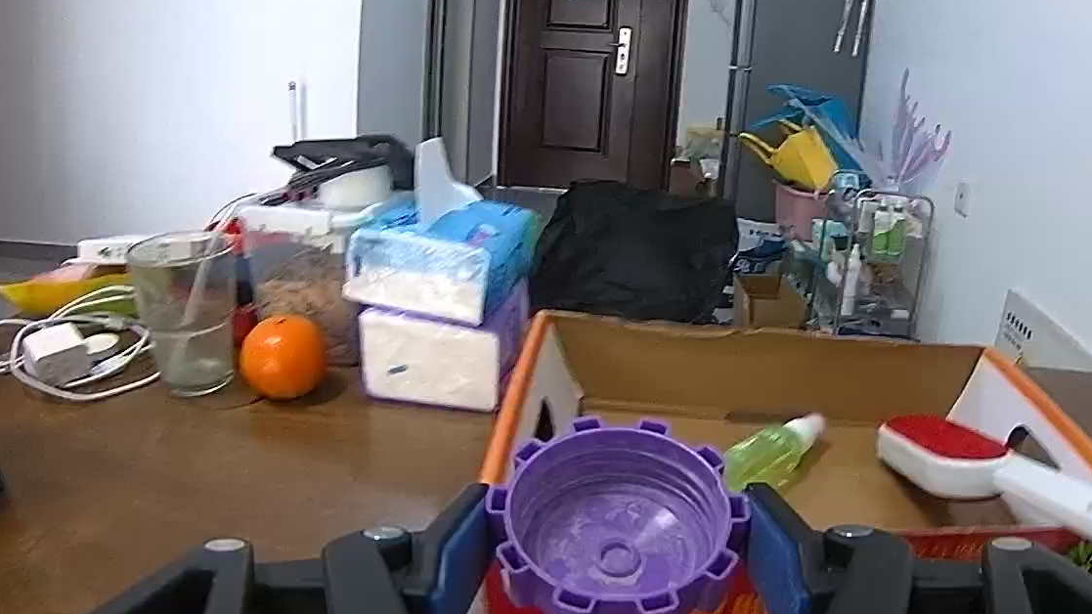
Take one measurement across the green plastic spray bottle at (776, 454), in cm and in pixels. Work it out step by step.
Actual size: about 3.8 cm
Endpoints: (762, 428), (791, 482)
Size in pixels = sqrt((791 - 762)^2 + (482 - 428)^2) = 61 px
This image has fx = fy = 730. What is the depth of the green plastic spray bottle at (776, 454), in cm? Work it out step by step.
Depth = focal length * actual size / size in pixels = 730 * 3.8 / 61 = 45.5 cm
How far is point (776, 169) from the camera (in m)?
2.783
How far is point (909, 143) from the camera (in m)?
2.265
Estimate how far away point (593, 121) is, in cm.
471.7
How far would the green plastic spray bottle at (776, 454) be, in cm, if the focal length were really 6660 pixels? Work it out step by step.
Depth = focal length * actual size / size in pixels = 6660 * 3.8 / 61 = 414.9 cm
